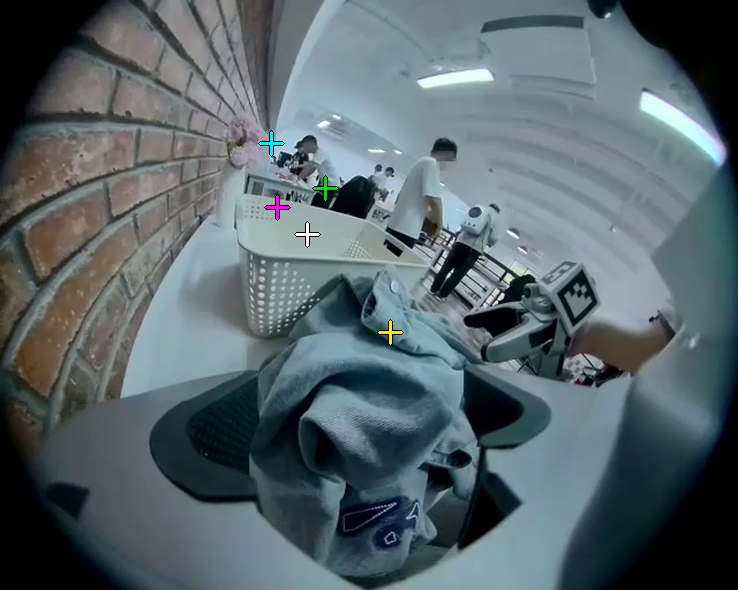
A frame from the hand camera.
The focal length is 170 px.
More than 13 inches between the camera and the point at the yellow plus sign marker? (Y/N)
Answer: N
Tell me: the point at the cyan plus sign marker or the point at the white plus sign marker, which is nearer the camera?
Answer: the point at the white plus sign marker
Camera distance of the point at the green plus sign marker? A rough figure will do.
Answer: 86 inches
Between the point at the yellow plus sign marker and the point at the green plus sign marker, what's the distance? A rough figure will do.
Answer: 101 inches
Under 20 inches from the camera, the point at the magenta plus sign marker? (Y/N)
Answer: Y
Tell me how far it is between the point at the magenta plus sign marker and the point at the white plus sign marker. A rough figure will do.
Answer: 4 inches
